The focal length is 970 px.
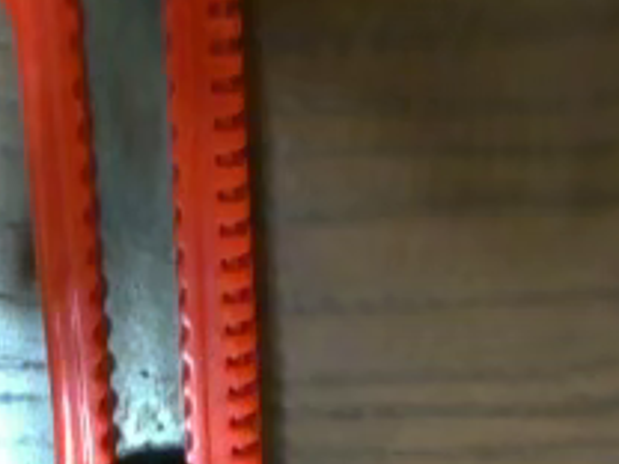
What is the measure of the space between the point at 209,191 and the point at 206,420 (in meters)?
0.029

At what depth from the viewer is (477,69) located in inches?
4.59

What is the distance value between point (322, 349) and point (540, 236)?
31mm

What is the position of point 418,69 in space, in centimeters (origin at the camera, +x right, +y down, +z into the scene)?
(1.2, -1.9, 11.6)

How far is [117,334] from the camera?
0.376 ft

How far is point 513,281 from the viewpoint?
0.126 metres

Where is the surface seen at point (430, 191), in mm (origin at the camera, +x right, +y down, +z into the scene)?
(14, -5, 121)

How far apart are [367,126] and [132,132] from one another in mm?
29

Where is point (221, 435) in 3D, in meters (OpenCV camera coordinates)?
(-0.011, 0.025, 0.118)

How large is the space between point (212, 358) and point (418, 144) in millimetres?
36

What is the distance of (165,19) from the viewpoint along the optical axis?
0.335 feet

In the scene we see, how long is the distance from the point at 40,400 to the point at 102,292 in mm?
23

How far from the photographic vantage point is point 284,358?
0.126 m

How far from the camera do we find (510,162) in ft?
0.396

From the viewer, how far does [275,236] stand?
121 mm

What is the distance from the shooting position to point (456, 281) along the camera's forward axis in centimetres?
12.5

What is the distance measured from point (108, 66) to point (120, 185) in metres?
0.014

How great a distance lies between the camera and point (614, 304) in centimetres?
12.9
